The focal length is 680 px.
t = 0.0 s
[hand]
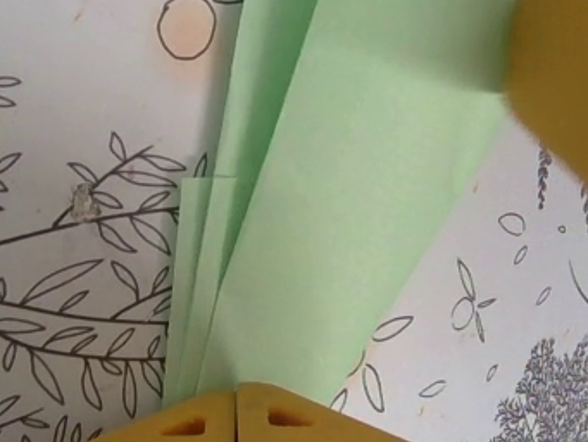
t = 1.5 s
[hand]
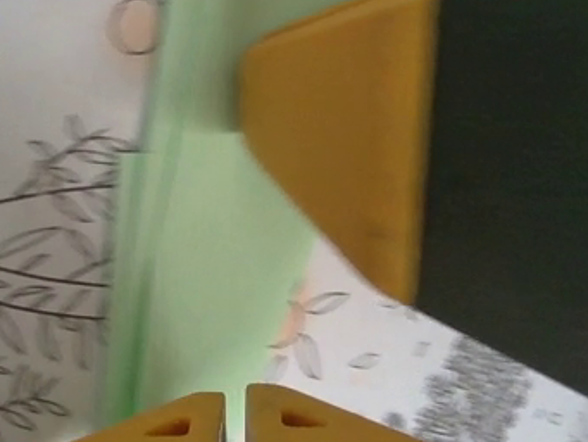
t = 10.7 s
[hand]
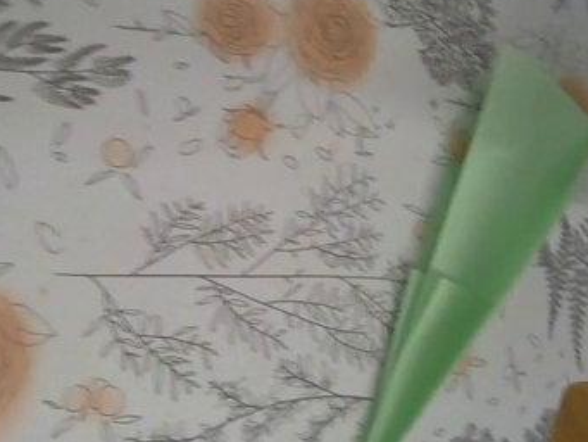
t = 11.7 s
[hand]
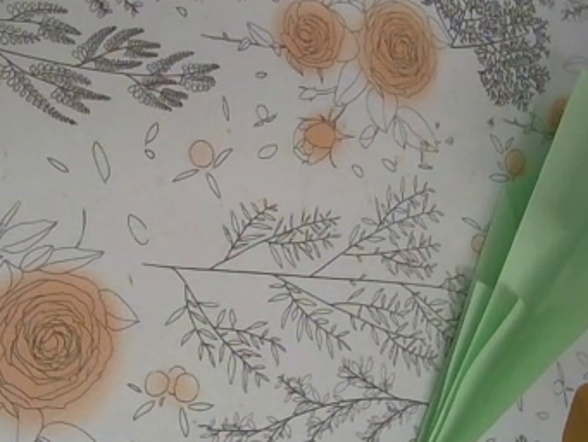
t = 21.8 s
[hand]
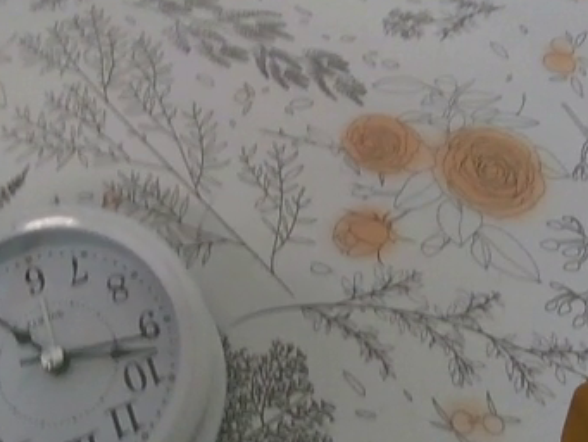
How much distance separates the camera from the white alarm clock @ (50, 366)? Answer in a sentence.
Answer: The estimated depth of the white alarm clock @ (50, 366) from the camera is 17.0 cm.
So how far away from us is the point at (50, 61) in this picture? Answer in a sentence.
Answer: Along the camera's viewing axis, the point at (50, 61) is 27.1 cm out.
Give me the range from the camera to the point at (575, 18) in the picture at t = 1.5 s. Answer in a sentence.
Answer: The picture puts the point at (575, 18) in the picture at t = 1.5 s at a depth of 6.3 cm.
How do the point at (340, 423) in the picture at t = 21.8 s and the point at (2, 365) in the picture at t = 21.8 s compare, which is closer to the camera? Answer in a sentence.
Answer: Comparing the point at (340, 423) in the picture at t = 21.8 s and the point at (2, 365) in the picture at t = 21.8 s, the smaller distance from the camera belongs to the point at (2, 365) in the picture at t = 21.8 s.
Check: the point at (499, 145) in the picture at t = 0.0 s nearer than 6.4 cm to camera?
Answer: no
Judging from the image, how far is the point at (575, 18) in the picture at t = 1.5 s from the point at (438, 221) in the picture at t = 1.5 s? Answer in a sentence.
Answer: The 3D distance between the point at (575, 18) in the picture at t = 1.5 s and the point at (438, 221) in the picture at t = 1.5 s comes to 2.5 cm.
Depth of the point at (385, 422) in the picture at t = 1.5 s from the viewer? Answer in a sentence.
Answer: The camera is separated from the point at (385, 422) in the picture at t = 1.5 s by 15.3 cm.
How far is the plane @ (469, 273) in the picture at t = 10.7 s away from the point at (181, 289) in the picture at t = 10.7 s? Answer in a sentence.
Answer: The vector from the plane @ (469, 273) in the picture at t = 10.7 s to the point at (181, 289) in the picture at t = 10.7 s has a length of 13.2 cm.
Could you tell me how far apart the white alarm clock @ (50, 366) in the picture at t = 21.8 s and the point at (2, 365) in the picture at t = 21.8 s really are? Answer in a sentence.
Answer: Measured point to point, the white alarm clock @ (50, 366) in the picture at t = 21.8 s and the point at (2, 365) in the picture at t = 21.8 s are 1.3 cm apart.
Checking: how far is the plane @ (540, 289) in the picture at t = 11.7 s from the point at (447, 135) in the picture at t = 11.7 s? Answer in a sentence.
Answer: As the crow flies, the plane @ (540, 289) in the picture at t = 11.7 s to the point at (447, 135) in the picture at t = 11.7 s is 8.2 cm.
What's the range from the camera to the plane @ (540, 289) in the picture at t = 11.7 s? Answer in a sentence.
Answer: Looking through the camera, the plane @ (540, 289) in the picture at t = 11.7 s is about 31.3 cm away.
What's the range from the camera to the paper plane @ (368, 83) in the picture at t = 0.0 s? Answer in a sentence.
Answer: Seen from the camera, the paper plane @ (368, 83) in the picture at t = 0.0 s lies at a depth of 9.1 cm.
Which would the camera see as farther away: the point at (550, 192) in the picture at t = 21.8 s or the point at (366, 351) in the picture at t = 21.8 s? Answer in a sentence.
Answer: Given the point at (550, 192) in the picture at t = 21.8 s and the point at (366, 351) in the picture at t = 21.8 s, the farther one from the lens is the point at (550, 192) in the picture at t = 21.8 s.
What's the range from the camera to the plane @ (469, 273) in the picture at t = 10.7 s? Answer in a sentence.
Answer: Looking through the camera, the plane @ (469, 273) in the picture at t = 10.7 s is about 29.7 cm away.
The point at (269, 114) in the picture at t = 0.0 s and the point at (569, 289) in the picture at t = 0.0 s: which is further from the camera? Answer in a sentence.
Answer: Checking the point at (269, 114) in the picture at t = 0.0 s against the point at (569, 289) in the picture at t = 0.0 s, the farther from the camera turns out to be the point at (569, 289) in the picture at t = 0.0 s.
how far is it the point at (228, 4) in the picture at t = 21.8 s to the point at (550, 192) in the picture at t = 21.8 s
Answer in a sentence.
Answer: The direct distance between the point at (228, 4) in the picture at t = 21.8 s and the point at (550, 192) in the picture at t = 21.8 s works out to 15.3 cm.
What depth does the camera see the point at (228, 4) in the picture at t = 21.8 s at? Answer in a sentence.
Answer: The point at (228, 4) in the picture at t = 21.8 s is at a depth of 29.3 cm.
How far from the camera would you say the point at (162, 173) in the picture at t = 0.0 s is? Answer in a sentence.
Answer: From where the picture was taken, the point at (162, 173) in the picture at t = 0.0 s is about 8.2 cm away.
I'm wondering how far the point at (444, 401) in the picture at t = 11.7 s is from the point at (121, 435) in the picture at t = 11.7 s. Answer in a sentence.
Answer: From the point at (121, 435) in the picture at t = 11.7 s to the point at (444, 401) in the picture at t = 11.7 s it is 13.3 cm.
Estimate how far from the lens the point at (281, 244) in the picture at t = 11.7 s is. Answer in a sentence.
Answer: The distance between the lens and the point at (281, 244) in the picture at t = 11.7 s is 24.5 cm.
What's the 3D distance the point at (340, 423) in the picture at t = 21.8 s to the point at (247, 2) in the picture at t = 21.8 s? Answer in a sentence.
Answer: Taking depth into account, the point at (340, 423) in the picture at t = 21.8 s and the point at (247, 2) in the picture at t = 21.8 s are 18.1 cm apart.
